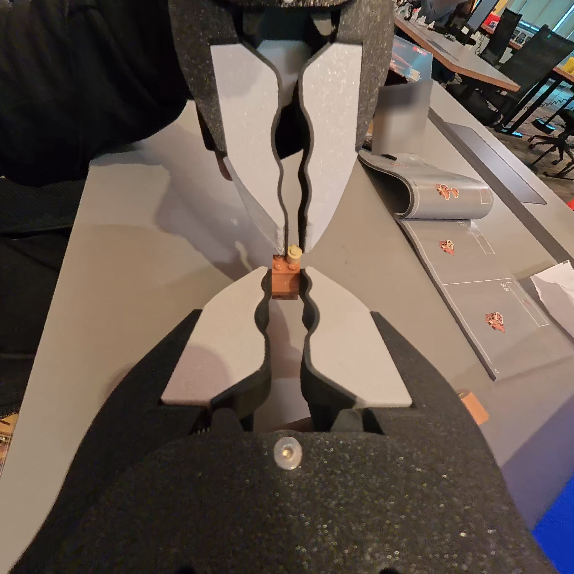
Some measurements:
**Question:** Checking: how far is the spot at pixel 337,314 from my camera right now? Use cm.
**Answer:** 9.3 centimeters

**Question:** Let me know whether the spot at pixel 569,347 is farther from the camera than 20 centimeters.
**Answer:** yes

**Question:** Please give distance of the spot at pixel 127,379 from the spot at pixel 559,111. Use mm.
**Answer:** 5526 millimeters

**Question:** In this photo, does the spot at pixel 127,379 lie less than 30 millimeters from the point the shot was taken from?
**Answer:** no

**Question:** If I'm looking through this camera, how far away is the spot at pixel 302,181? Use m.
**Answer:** 0.126 meters

